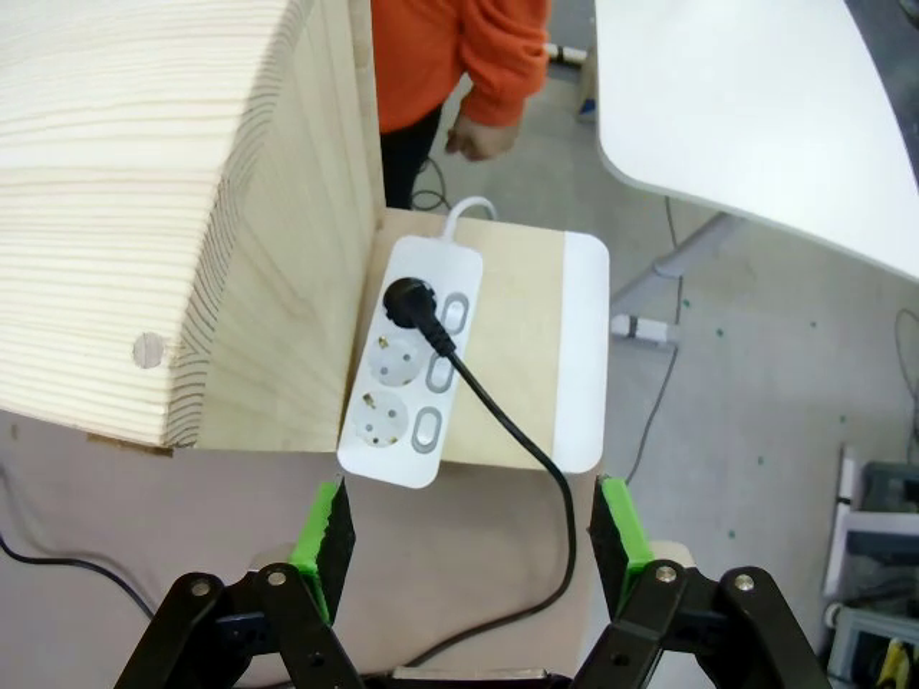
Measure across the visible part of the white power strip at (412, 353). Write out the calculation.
Actual span ≈ 17.5 cm
Edge pixels: (382, 480), (439, 240)
Span in pixels = √((439 − 382)² + (480 − 240)²) = 247 px
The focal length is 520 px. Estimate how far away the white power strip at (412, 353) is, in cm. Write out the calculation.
Distance from the camera = focal length × actual span / span in pixels = 520 × 17.5 / 247 = 36.8 cm
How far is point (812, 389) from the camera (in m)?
1.471
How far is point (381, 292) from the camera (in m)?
0.380
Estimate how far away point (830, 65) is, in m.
0.614
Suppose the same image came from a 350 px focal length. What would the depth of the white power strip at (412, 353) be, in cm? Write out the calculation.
Distance from the camera = focal length × actual span / span in pixels = 350 × 17.5 / 247 = 24.8 cm
